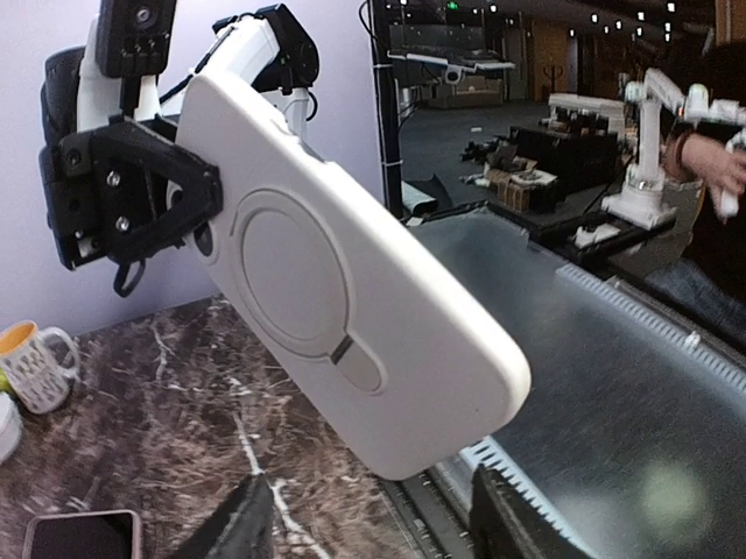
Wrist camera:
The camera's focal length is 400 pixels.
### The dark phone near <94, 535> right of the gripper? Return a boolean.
false

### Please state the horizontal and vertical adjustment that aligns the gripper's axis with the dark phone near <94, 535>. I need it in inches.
11.0 in left, then 10.6 in down

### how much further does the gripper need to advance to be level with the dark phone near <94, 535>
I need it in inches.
3.7 in

